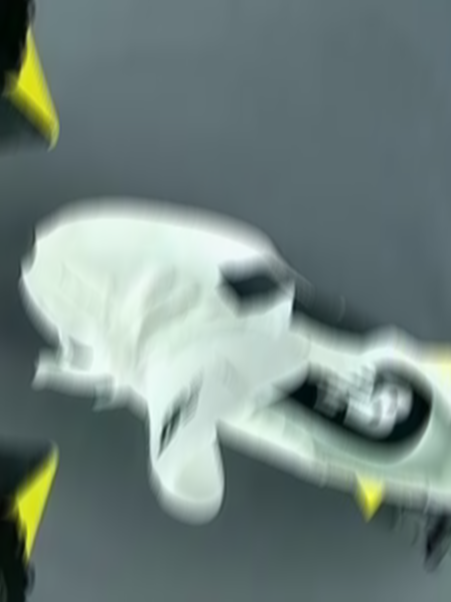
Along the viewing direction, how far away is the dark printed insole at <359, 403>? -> approximately 9.8 inches
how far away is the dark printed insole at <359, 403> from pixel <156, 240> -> approximately 6.1 inches
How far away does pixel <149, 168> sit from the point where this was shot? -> approximately 10.7 inches
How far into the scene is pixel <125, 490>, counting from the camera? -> approximately 11.3 inches
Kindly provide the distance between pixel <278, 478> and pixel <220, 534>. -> approximately 2.6 inches
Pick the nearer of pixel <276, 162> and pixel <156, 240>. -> pixel <156, 240>
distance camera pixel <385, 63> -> approximately 10.7 inches
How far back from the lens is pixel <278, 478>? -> approximately 11.4 inches
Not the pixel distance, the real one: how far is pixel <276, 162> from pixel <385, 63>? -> approximately 4.9 inches
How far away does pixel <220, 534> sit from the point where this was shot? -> approximately 11.5 inches
